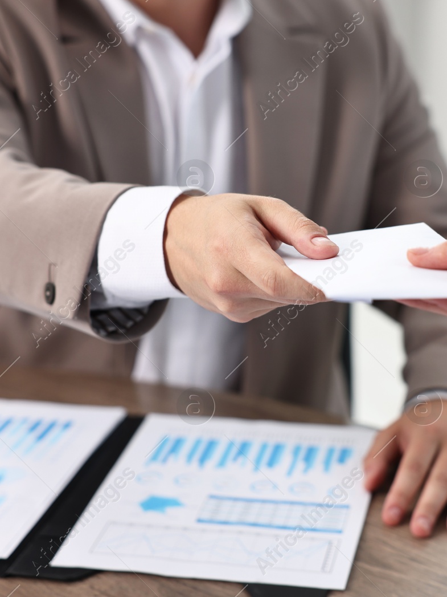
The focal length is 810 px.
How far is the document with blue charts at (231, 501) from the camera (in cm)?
85.0
